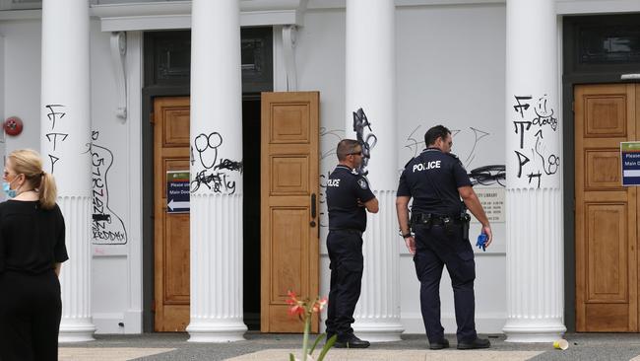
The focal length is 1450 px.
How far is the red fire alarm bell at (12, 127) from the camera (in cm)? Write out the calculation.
Edge pixels: (2, 126), (23, 126)
True size ≈ 25.4 cm
Size in pixels = 23 − 2 = 21 px
Depth = focal length × true size ÷ size in pixels = 1450 × 25.4 ÷ 21 = 1753.8 cm
